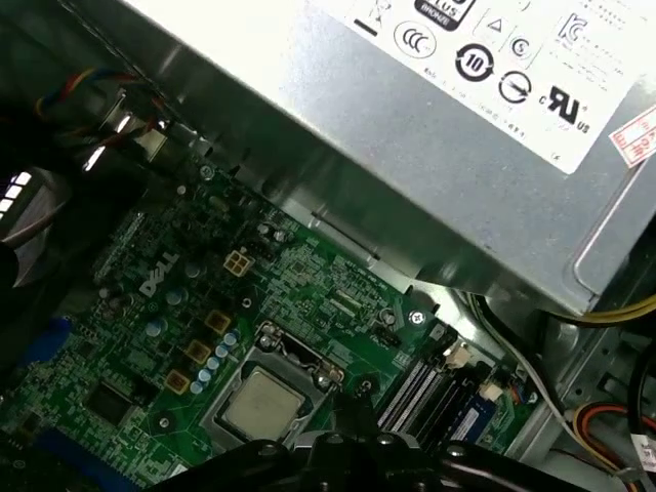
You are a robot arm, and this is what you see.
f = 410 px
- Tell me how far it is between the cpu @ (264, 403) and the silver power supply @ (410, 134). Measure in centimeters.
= 17.2
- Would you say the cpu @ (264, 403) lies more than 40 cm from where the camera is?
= No
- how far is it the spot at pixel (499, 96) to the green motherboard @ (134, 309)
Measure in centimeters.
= 20.0
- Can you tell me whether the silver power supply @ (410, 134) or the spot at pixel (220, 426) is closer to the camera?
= silver power supply @ (410, 134)
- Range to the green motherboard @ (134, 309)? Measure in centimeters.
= 21.1
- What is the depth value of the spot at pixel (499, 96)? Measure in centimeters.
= 7.1
